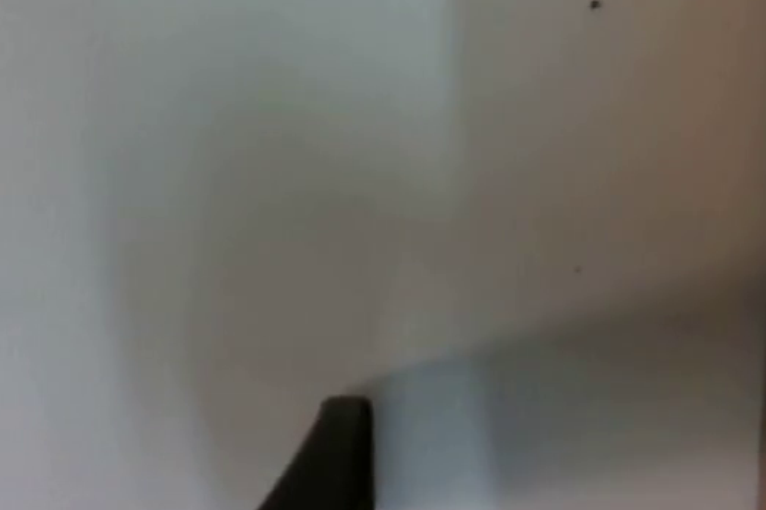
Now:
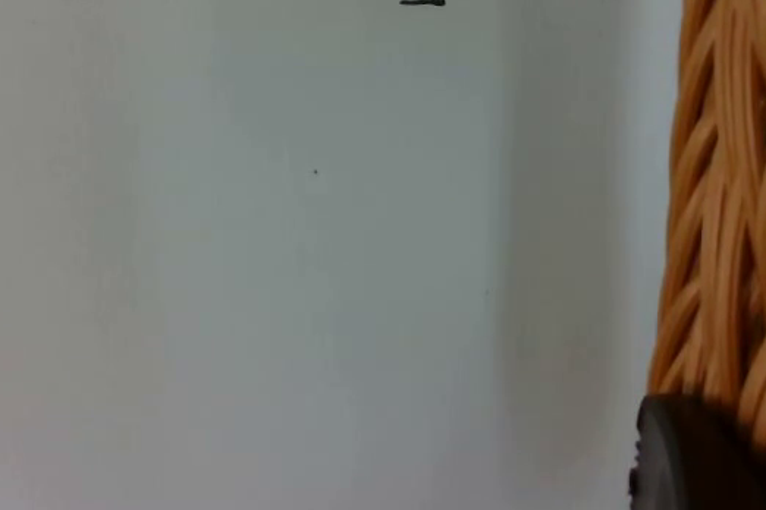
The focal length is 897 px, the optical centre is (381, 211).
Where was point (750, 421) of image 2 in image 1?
moved
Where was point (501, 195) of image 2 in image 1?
out of view
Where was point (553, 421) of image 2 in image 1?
out of view
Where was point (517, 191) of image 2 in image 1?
out of view
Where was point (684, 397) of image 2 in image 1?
on the gripper
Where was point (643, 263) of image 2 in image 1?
out of view
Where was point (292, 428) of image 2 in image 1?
out of view
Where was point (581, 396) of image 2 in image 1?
out of view
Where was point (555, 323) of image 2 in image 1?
out of view
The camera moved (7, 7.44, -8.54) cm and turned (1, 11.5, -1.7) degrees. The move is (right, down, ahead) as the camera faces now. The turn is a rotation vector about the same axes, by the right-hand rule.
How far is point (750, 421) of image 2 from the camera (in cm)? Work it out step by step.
Match in image 1: it moved, so can't triangulate
Depth ≈ 12.9 cm
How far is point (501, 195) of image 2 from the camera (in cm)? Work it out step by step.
Match in image 1: out of view, so can't triangulate
Depth ≈ 28.6 cm
